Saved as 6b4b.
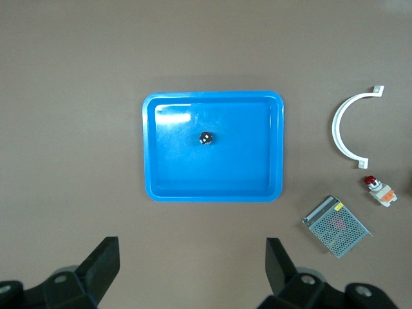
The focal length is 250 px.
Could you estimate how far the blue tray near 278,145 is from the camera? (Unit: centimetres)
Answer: Somewhere near 59.6 cm.
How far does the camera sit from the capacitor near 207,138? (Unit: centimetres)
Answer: Roughly 57.8 cm.
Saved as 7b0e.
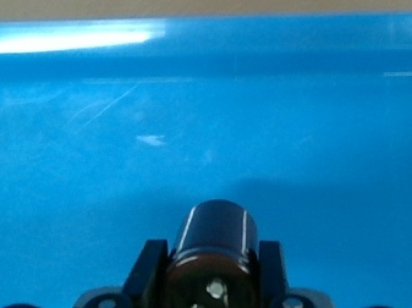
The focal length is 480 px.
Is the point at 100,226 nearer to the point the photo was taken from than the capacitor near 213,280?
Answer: Nope
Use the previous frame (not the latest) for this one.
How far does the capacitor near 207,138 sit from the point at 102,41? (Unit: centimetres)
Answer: I get 35.4 cm.
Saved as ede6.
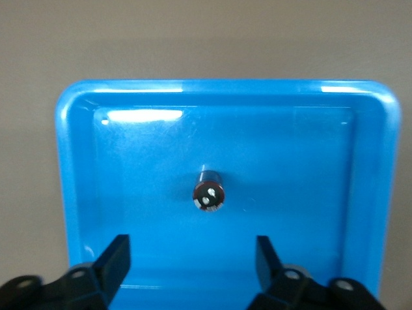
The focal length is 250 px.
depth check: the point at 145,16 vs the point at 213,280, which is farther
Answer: Looks like the point at 213,280.
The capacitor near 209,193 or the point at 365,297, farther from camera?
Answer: The capacitor near 209,193, by depth.
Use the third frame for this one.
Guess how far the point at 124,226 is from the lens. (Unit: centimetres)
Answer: Estimated at 29.1 cm.
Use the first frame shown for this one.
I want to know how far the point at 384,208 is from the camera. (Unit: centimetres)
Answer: 62.5 cm, roughly.
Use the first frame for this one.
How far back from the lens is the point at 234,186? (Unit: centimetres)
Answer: 63.5 cm.
